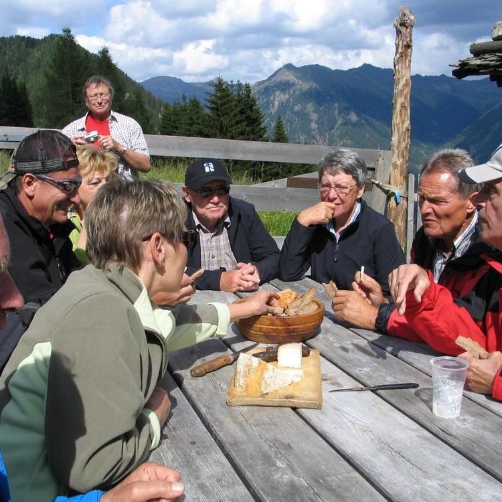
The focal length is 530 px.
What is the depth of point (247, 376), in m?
1.98
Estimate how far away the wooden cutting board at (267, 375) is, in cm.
182.9
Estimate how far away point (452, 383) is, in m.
1.78
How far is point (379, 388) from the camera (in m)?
1.95
